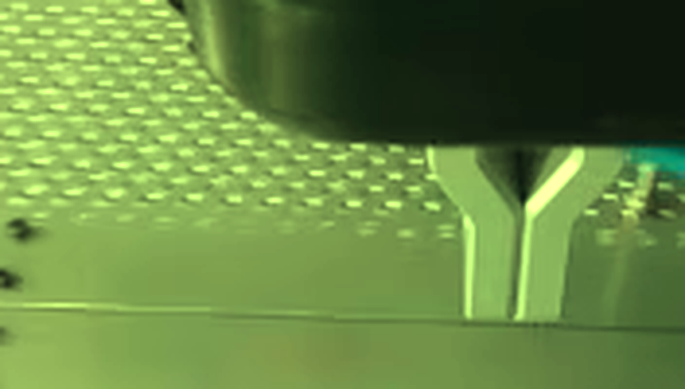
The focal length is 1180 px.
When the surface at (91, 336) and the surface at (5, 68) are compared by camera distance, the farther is the surface at (5, 68).
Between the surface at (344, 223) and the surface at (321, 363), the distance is 3.3 in.
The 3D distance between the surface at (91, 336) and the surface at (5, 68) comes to 7.7 in.
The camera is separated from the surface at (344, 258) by 22.5 in.
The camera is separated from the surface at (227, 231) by 23.0 in.
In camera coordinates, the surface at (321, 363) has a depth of 20.9 in.
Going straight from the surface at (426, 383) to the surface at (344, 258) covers 3.2 in.
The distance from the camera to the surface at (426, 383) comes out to 20.6 in.
